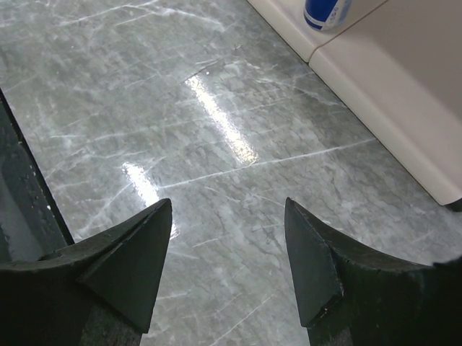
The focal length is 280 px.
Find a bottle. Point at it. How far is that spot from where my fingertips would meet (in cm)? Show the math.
Where the fingertips would meet: pixel (226, 206), depth ≈ 14.9 cm
Bottle: pixel (325, 14), depth ≈ 32.6 cm
Ahead = object depth - fingertip depth = 32.6 - 14.9 = 17.7 cm
Right of the fingertips ≈ 10.8 cm
Down from the fingertips ≈ -20.0 cm
Straight-line distance = √(ahead² + right² + down²) = √(17.7² + 10.8² + (-20.0)²) = 28.8 cm
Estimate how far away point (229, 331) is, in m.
0.304
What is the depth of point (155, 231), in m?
0.120
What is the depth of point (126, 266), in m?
0.090
